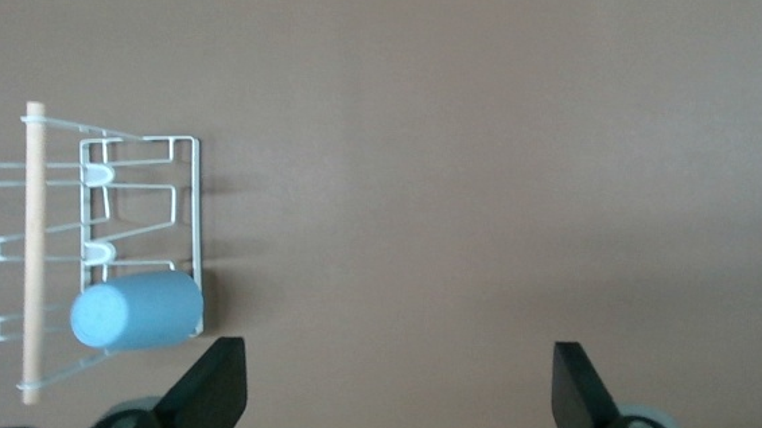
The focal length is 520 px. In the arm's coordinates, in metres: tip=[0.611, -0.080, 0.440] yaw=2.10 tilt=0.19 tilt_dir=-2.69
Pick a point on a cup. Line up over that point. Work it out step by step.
Cup: pixel (137, 311)
Spot straight below the gripper: (421, 265)
Gap right in the image: about -0.244 m
Gap up in the image: about -0.024 m
Image right, in the arm's axes = (cos(yaw), sin(yaw)) = (cos(2.10), sin(2.10)) = (-0.505, 0.863)
Image up, in the arm's axes = (-sin(yaw), cos(yaw)) = (-0.863, -0.505)
Move = gap right * image right + gap up * image up = -0.244 * (-0.505, 0.863) + (-0.024) * (-0.863, -0.505) = (0.144, -0.198) m
Goal = tip + move = (0.611, -0.080) + (0.144, -0.198) = (0.755, -0.278) m
Length of the move = sqrt(0.144^2 + (-0.198)^2) = 0.245 m
Lined up before the move (within 0.02 m)? 0.245 >= 0.02, so no
